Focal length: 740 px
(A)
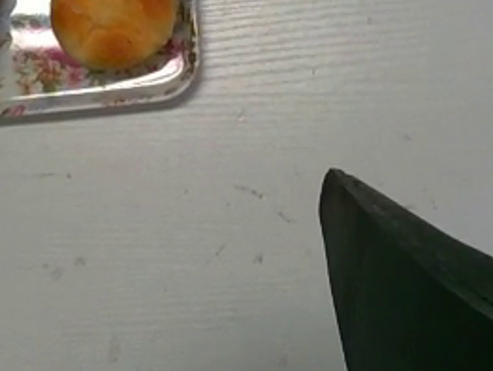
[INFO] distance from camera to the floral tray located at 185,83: 403 millimeters
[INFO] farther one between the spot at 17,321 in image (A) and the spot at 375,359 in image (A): The spot at 17,321 in image (A)
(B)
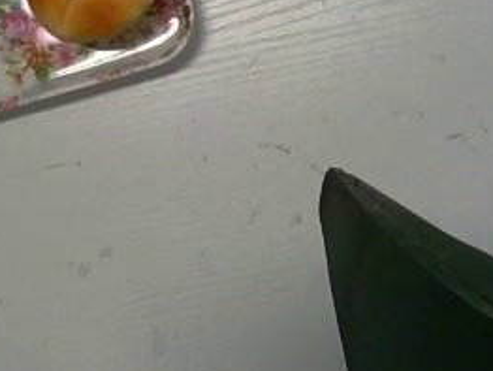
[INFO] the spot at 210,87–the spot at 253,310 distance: 113 millimeters
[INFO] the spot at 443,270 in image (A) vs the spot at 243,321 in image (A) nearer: The spot at 443,270 in image (A)
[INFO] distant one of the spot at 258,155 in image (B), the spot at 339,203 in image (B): The spot at 258,155 in image (B)
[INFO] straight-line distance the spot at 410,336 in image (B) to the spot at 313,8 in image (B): 275 millimeters
